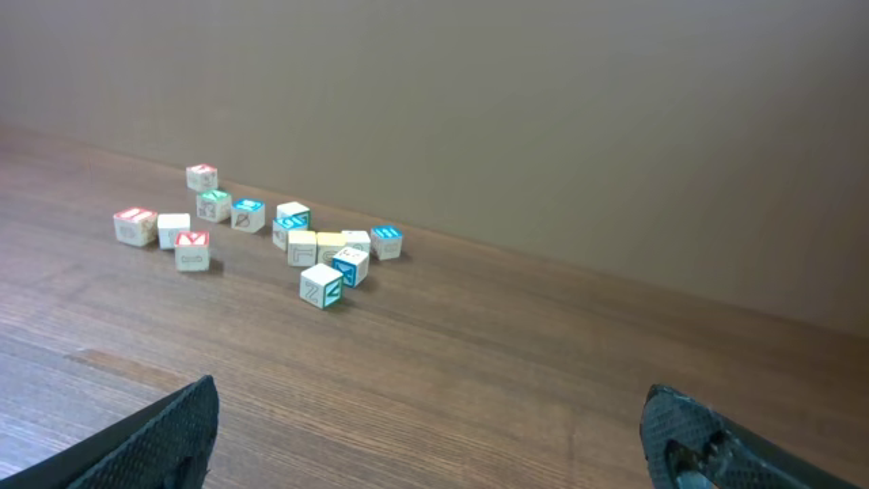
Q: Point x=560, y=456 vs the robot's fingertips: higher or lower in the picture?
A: lower
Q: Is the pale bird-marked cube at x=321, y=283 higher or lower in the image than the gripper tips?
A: higher
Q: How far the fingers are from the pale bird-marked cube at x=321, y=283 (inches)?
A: 13.5 inches
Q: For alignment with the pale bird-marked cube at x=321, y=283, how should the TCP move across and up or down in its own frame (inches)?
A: left by 4.2 inches; down by 5.4 inches
